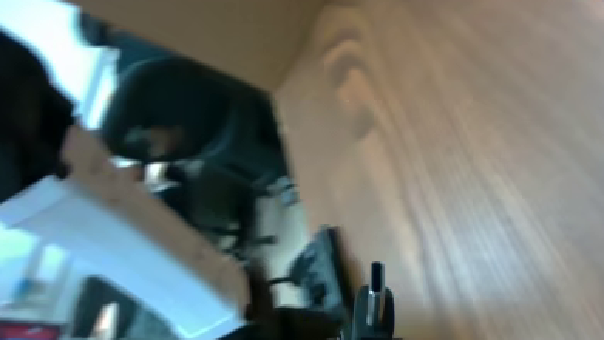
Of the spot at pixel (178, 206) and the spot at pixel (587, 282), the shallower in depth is the spot at pixel (587, 282).
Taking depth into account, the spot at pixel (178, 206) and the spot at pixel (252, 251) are 0.4m apart.
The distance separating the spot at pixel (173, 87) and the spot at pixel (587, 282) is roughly 1.2m.
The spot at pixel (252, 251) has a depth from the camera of 2.6m.
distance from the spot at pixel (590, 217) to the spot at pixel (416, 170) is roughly 0.2m
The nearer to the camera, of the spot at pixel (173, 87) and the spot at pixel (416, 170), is the spot at pixel (416, 170).
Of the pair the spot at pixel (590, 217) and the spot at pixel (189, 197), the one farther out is the spot at pixel (189, 197).
